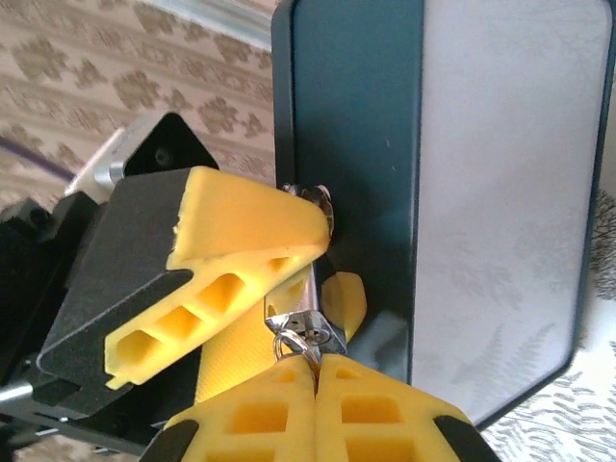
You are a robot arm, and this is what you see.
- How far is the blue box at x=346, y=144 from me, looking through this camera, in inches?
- About 4.9 inches
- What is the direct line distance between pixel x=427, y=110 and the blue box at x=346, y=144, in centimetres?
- About 3.0 centimetres
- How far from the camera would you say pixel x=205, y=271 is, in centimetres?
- About 8.2 centimetres
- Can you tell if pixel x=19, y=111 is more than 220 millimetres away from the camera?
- Yep
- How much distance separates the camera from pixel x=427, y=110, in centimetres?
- About 10.0 centimetres
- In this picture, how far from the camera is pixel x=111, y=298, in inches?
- About 3.1 inches
